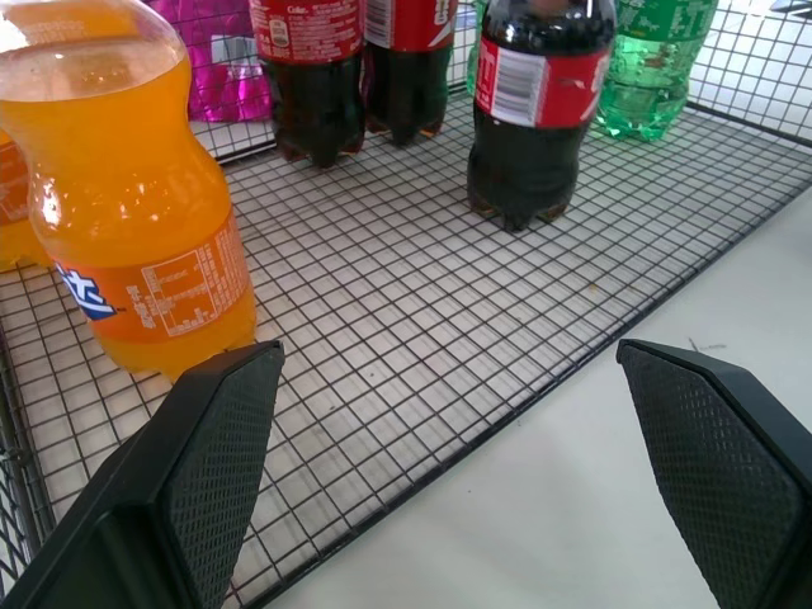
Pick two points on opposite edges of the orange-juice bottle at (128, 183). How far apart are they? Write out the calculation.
True span ≈ 6.1 cm
Edge pixels: (29, 214), (212, 157)
Span in pixels = sqrt((212 - 29)^2 + (214 - 157)^2) = 192 px
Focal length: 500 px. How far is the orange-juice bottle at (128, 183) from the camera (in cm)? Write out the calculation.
Distance = focal length * true span / span in pixels = 500 * 6.1 / 192 = 15.9 cm
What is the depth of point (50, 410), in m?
0.200
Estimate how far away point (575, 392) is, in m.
0.206
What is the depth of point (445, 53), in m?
0.317
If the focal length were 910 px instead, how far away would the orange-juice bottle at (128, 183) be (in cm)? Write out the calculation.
Distance = focal length * true span / span in pixels = 910 * 6.1 / 192 = 28.9 cm
